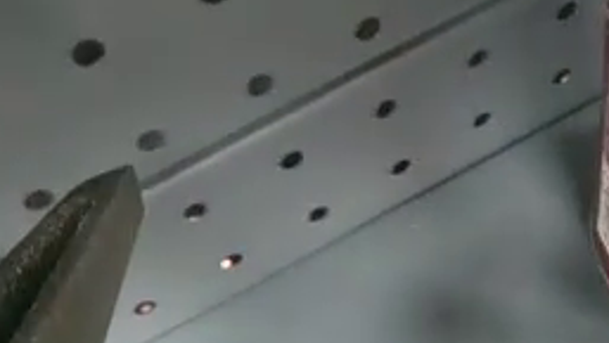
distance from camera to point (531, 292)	19 centimeters
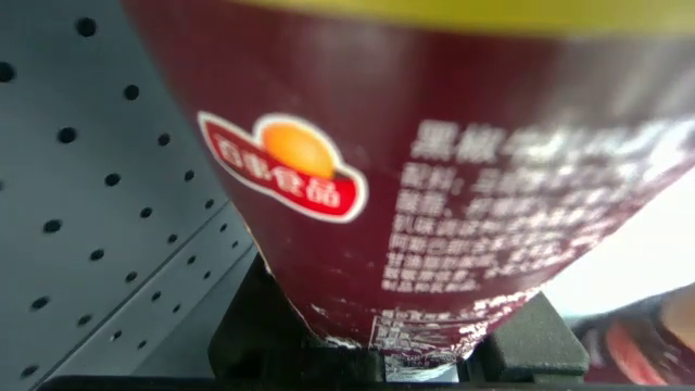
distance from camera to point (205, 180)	17 centimeters
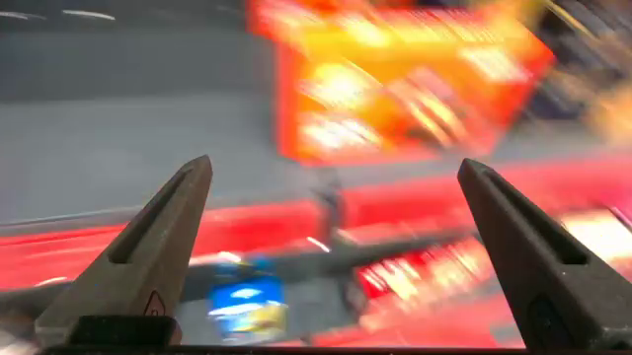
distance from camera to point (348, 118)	24 centimeters
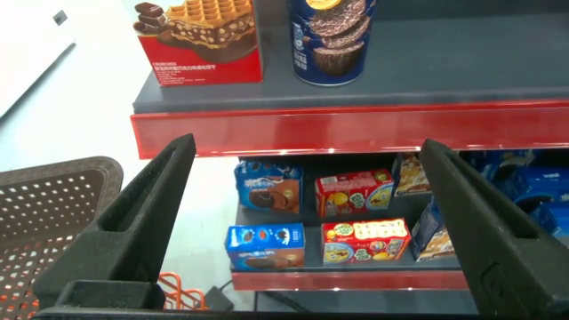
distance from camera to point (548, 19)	29 centimeters
